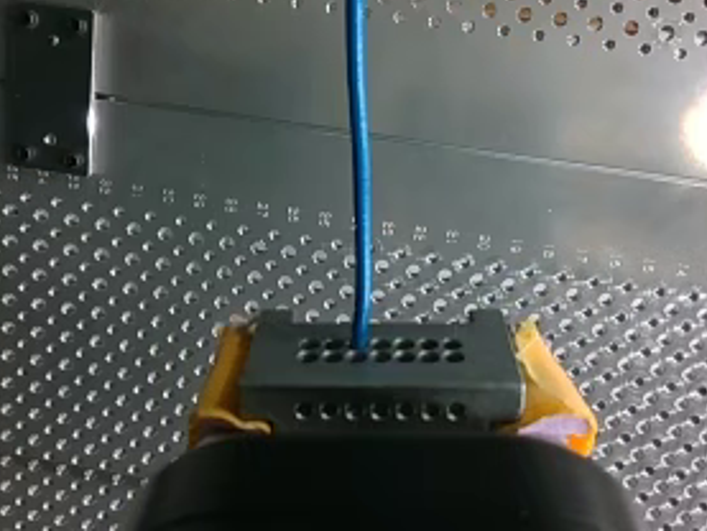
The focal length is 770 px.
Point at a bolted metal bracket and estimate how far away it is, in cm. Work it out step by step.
Location: (49, 29)
Edge pixels: (47, 169), (50, 5)
Span in pixels = √((50 - 47)² + (169 - 5)²) = 164 px
Actual span ≈ 9.7 cm
Depth = focal length × actual span / span in pixels = 770 × 9.7 / 164 = 45.5 cm
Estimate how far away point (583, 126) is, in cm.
45.1
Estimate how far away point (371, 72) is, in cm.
45.3
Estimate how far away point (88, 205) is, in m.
0.488
